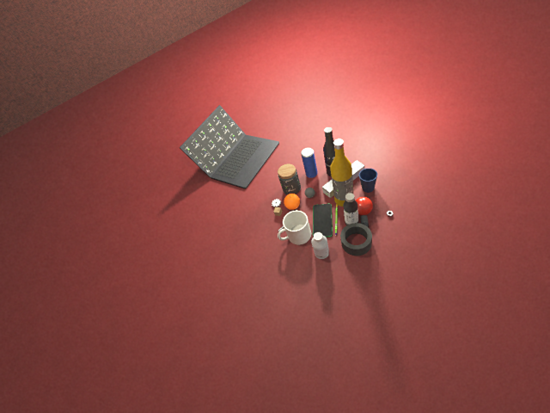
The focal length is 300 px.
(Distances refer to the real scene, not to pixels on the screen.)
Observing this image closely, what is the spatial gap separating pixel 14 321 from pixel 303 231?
4.082ft

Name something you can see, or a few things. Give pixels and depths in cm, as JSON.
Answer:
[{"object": "mug", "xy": [295, 224], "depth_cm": 118.5}, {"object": "bottle", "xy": [328, 149], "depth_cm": 119.3}]

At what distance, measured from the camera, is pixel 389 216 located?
3.673 feet

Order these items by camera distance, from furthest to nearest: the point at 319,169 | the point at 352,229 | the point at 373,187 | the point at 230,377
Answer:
the point at 319,169 → the point at 373,187 → the point at 352,229 → the point at 230,377

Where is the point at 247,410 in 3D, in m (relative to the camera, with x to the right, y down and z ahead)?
(-0.079, 0.576, 0.855)

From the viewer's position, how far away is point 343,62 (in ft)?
6.046

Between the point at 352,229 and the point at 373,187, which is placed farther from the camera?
the point at 373,187

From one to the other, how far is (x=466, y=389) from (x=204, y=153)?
4.256 ft

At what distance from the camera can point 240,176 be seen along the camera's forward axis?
142.8cm

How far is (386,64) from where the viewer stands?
5.655 feet

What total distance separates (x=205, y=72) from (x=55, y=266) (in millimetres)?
1570

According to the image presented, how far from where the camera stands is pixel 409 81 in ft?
5.180

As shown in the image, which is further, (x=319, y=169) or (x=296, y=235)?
(x=319, y=169)

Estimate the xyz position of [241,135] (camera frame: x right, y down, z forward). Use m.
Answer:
(-0.175, -0.375, 1.602)

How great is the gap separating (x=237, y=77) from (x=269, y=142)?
0.788 metres

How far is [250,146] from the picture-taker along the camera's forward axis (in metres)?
1.544

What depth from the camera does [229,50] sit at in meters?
2.334

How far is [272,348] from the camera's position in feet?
3.081
